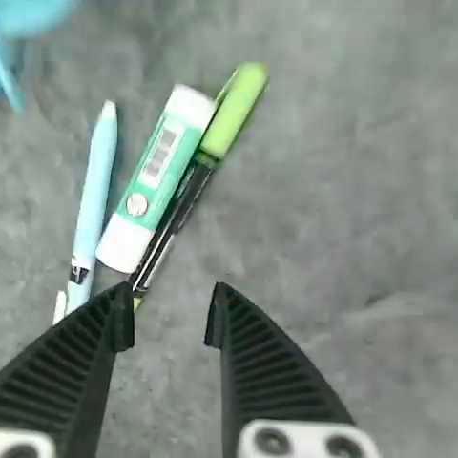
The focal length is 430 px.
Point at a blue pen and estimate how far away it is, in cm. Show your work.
Pixel: (89, 214)
Endpoints: (79, 211), (104, 216)
Apparent size = √((104 - 79)² + (216 - 211)²) = 25 px
True size ≈ 1.1 cm
Depth = focal length × true size / apparent size = 430 × 1.1 / 25 = 18.9 cm
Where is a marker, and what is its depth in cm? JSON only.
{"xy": [189, 195], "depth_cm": 18.7}
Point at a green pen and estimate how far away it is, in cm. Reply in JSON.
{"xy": [235, 105], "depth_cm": 18.2}
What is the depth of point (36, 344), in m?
0.10
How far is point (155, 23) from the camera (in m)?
0.18
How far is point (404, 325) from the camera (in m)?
0.22
